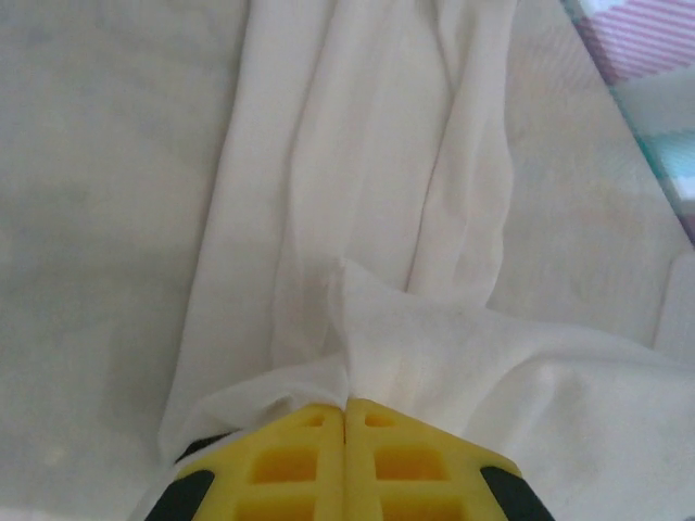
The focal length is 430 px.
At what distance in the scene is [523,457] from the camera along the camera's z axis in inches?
7.56

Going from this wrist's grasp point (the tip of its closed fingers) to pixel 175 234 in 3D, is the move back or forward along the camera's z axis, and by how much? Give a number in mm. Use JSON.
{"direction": "forward", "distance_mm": 111}

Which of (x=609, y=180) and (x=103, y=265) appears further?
(x=609, y=180)

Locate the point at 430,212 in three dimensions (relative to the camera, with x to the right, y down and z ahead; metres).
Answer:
(0.062, -0.034, 0.295)

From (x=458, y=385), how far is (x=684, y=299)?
589mm

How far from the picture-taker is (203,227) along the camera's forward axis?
211 millimetres

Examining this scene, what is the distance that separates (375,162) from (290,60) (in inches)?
3.02

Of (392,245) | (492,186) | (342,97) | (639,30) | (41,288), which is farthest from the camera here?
(639,30)

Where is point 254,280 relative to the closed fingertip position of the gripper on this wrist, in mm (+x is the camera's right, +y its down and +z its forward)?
(-47, -25, 136)

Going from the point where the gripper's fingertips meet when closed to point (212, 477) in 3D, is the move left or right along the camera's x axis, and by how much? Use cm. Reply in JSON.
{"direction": "left", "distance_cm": 2.0}

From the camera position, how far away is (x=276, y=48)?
0.221 metres

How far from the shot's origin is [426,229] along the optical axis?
0.295 metres

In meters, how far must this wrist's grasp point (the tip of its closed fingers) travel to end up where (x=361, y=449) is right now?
0.024

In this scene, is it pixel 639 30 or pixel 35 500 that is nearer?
pixel 35 500

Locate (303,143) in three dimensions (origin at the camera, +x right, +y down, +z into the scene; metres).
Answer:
(-0.021, -0.065, 0.236)

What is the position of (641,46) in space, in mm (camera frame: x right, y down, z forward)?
(274, -197, 385)

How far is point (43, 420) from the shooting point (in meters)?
0.181

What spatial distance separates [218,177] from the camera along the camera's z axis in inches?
8.34

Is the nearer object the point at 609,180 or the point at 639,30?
the point at 639,30

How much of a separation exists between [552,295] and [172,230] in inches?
13.39

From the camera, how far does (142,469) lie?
0.205 metres

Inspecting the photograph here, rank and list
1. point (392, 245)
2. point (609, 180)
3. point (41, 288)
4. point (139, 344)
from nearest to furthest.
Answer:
point (41, 288) → point (139, 344) → point (392, 245) → point (609, 180)

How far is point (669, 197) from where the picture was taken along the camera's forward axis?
536 millimetres

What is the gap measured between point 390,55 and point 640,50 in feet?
0.935

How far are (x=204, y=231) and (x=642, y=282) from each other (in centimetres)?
51.8

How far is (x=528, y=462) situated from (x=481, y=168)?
0.207 meters

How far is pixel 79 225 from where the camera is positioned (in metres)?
0.181
